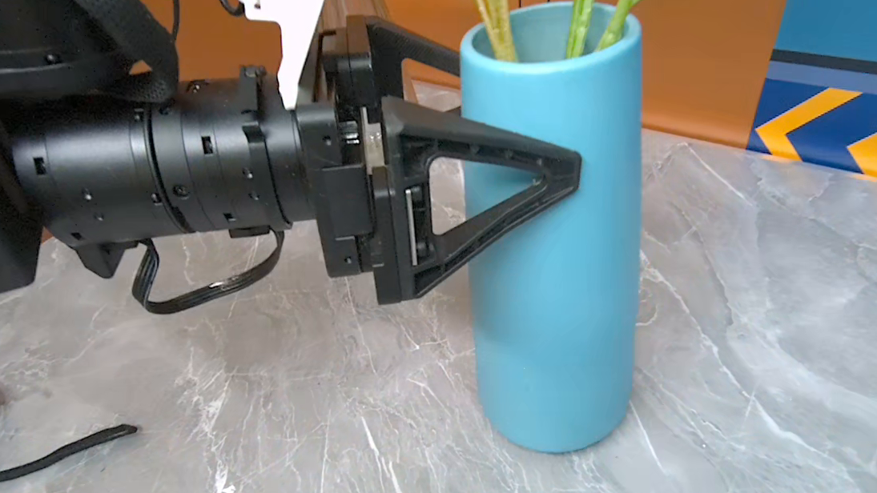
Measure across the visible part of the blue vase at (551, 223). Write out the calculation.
True size: about 22.0 cm
Endpoints: (551, 2), (551, 453)
Apparent size = 453 - 2 = 451 px
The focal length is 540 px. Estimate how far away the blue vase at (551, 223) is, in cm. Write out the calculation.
Depth = focal length * true size / apparent size = 540 * 22.0 / 451 = 26.3 cm
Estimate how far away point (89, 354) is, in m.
0.438
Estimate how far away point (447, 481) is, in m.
0.329
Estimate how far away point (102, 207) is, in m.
0.195
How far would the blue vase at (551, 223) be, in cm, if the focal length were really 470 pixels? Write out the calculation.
Depth = focal length * true size / apparent size = 470 * 22.0 / 451 = 22.9 cm
